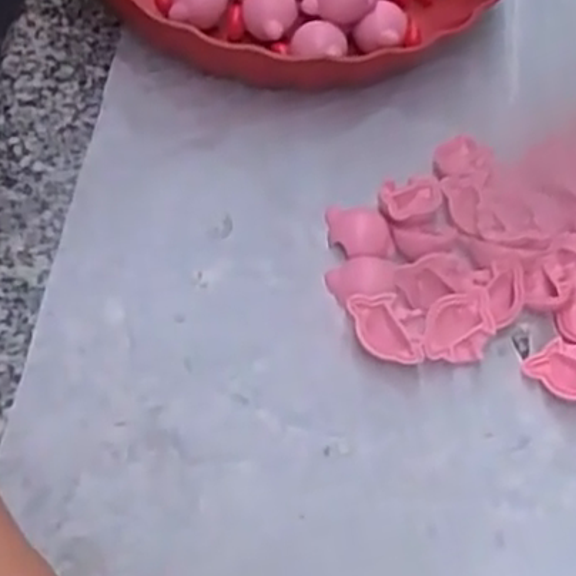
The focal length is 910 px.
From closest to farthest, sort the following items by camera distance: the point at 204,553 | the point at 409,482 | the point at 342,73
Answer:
the point at 204,553 < the point at 409,482 < the point at 342,73

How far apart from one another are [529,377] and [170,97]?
0.222 m

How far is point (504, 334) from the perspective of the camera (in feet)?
1.350

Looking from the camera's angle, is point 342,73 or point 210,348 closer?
point 210,348

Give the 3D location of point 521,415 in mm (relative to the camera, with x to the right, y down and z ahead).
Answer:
(98, 53, 395)

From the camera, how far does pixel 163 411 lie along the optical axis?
369mm

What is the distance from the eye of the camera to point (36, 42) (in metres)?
0.469

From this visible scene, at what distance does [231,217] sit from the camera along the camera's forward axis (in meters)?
0.422

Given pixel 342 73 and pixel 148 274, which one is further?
pixel 342 73

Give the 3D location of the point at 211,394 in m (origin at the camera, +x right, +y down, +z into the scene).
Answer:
(-0.031, 0.043, 0.375)

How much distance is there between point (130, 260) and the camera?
40.4 centimetres

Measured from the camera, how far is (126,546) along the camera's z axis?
342 millimetres

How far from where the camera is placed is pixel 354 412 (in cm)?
38.4

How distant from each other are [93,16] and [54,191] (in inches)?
4.71

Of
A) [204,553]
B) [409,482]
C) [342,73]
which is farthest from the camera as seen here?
[342,73]

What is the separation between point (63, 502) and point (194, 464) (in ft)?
0.167

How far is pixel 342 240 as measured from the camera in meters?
0.422

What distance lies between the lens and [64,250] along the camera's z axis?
404mm

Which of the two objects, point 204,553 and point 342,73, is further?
point 342,73

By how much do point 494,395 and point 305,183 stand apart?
0.425ft

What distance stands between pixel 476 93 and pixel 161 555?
29.0 centimetres

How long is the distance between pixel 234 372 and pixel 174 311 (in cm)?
3.9

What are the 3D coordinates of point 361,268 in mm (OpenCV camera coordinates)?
(33, -9, 411)
